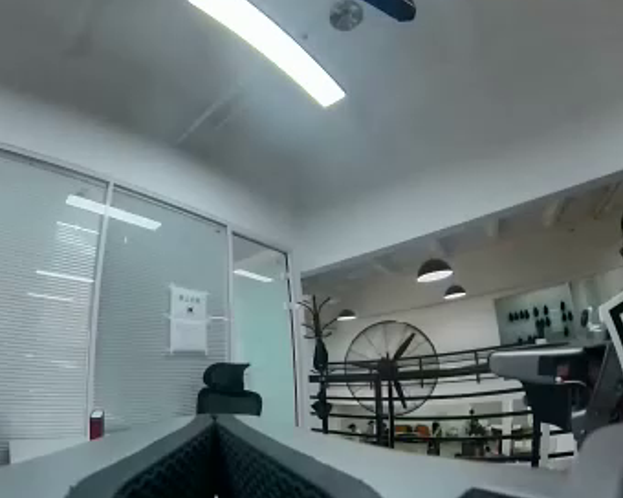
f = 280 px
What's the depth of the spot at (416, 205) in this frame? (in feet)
9.1 feet
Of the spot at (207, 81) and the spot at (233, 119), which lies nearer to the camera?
the spot at (207, 81)
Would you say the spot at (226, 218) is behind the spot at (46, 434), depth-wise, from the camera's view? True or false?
true
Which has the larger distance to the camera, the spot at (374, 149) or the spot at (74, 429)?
the spot at (374, 149)
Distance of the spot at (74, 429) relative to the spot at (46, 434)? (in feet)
0.5 feet
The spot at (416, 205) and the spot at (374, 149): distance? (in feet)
2.7 feet
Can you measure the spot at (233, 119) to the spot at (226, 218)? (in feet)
3.6 feet
